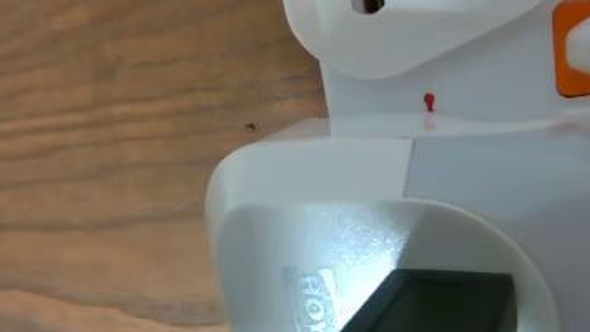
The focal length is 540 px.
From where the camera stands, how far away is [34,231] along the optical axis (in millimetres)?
206

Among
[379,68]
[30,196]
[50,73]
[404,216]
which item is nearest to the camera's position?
[404,216]

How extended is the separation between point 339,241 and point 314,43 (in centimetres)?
4.1

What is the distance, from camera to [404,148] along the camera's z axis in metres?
0.074

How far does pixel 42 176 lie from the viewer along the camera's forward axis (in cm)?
19.4

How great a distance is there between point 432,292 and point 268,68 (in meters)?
0.090

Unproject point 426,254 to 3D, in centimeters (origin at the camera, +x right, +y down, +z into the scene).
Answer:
(1.7, 1.2, 6.9)

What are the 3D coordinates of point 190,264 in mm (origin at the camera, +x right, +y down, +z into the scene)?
(-33, 32, 173)

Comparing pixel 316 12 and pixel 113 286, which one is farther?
pixel 113 286

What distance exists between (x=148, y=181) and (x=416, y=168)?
117 millimetres

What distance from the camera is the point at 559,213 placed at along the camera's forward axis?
6.5 centimetres

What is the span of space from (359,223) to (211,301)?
11.3 cm

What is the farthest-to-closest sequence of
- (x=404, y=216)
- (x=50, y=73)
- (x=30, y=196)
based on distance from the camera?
(x=30, y=196) > (x=50, y=73) > (x=404, y=216)

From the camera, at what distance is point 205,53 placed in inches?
5.83

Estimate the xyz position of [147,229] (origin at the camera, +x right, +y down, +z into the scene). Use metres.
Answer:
(-0.048, 0.021, 0.178)

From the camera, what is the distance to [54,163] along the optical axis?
18.9 cm

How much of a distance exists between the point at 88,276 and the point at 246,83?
4.06 inches

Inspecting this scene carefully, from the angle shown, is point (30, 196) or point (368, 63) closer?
point (368, 63)

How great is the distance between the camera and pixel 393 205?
0.231 feet

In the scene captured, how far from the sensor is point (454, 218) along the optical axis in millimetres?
67

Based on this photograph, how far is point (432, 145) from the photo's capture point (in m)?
0.074

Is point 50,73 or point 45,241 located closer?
point 50,73
